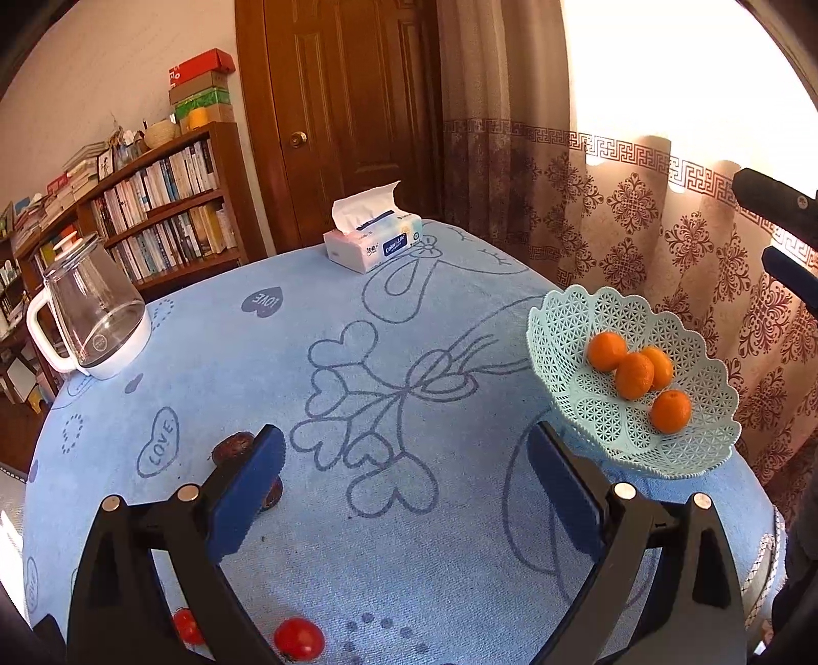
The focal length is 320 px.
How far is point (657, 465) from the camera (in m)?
0.16
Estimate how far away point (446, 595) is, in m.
0.14
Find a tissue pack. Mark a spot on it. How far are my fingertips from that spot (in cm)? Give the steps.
Where the fingertips would meet: pixel (405, 419), depth: about 13.1 cm
Tissue pack: pixel (359, 250), depth: about 41.1 cm
Ahead = object depth - fingertip depth = 41.1 - 13.1 = 28.0 cm
Right of the fingertips: about -6.3 cm
Down from the fingertips: about -15.2 cm
Total distance = sqrt(ahead^2 + right^2 + down^2) = sqrt(28.0^2 + (-6.3)^2 + (-15.2)^2) = 32.5 cm
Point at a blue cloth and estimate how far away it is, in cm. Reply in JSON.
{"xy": [413, 532], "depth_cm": 17.4}
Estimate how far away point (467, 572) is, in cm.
15.0
